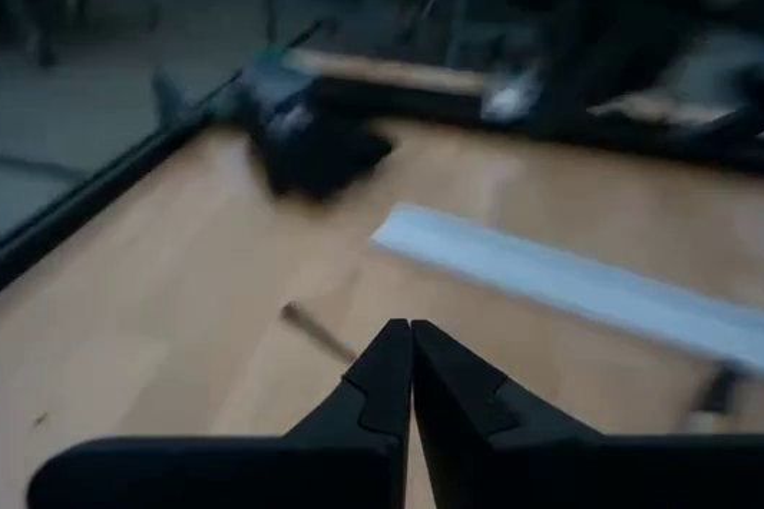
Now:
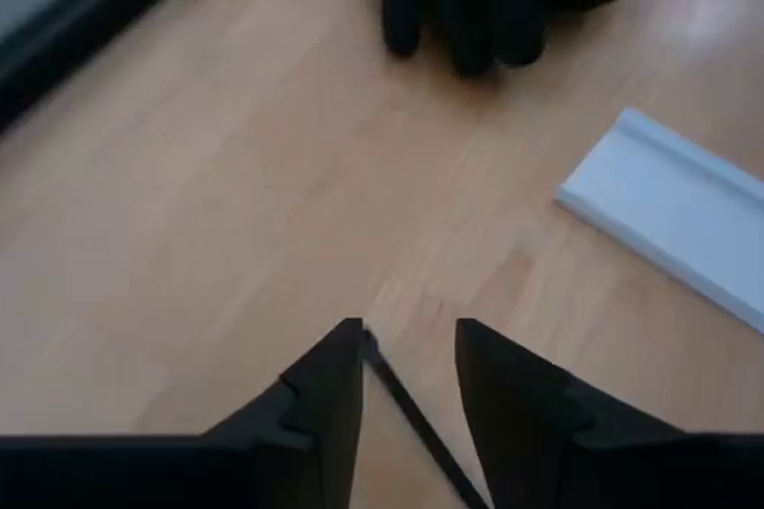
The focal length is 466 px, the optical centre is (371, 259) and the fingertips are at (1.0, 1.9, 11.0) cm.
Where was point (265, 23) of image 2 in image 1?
[197, 190]
